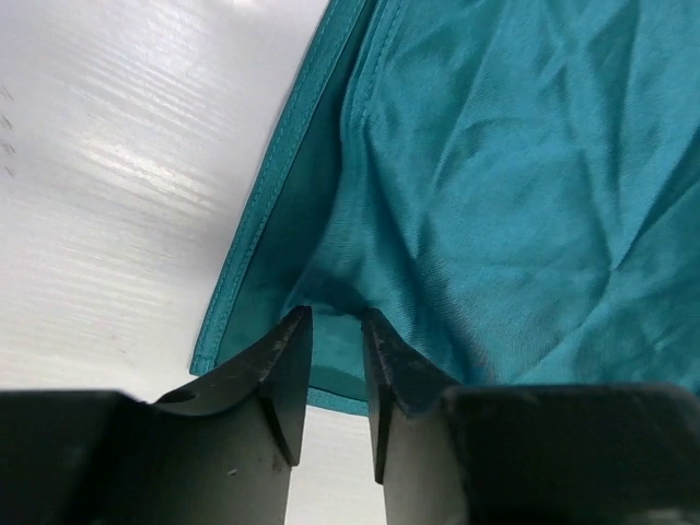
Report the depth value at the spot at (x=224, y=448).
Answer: Approximately 2.2 in.
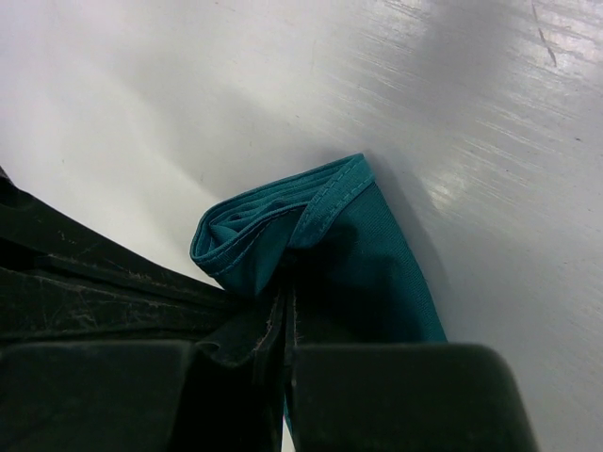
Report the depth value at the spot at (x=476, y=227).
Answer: Approximately 4.0 in.
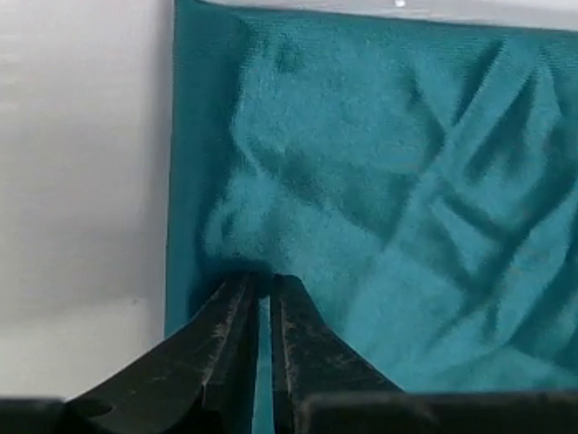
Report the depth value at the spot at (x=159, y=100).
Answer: Approximately 5.3 in.
